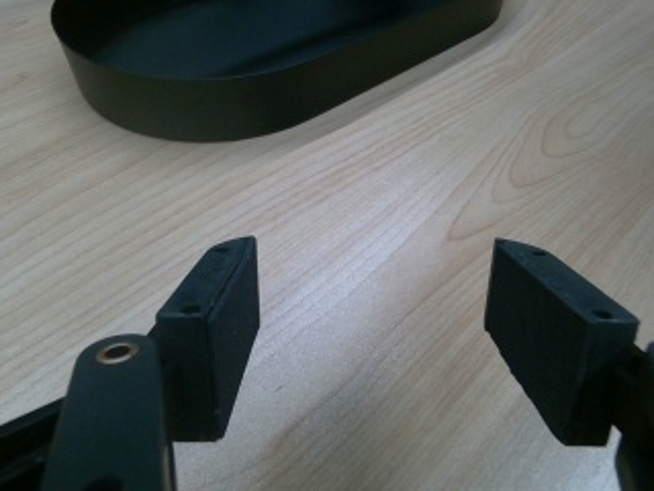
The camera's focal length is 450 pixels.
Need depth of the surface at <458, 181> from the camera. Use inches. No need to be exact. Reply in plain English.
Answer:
The surface at <458, 181> is at a depth of 7in.
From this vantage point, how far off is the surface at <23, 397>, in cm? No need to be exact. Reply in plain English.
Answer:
Measured from the camera, the surface at <23, 397> is 13cm away.
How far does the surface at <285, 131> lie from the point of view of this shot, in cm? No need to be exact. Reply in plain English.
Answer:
From where the picture was taken, the surface at <285, 131> is about 21cm away.
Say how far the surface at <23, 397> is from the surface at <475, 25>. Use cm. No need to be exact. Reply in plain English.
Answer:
The vector from the surface at <23, 397> to the surface at <475, 25> has a length of 29cm.
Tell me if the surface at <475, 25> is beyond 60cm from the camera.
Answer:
no
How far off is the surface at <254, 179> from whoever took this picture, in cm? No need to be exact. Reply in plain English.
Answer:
The range from the camera to the surface at <254, 179> is 19cm.
